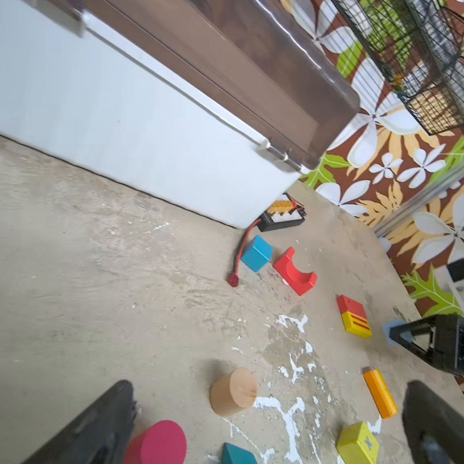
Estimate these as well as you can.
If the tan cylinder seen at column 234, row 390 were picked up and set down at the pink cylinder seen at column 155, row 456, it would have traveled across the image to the left.
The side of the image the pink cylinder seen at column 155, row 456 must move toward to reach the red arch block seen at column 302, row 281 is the right.
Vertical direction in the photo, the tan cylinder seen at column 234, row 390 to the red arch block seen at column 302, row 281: up.
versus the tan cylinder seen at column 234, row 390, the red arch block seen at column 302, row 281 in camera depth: farther
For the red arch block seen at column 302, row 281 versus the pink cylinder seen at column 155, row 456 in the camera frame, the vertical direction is up.
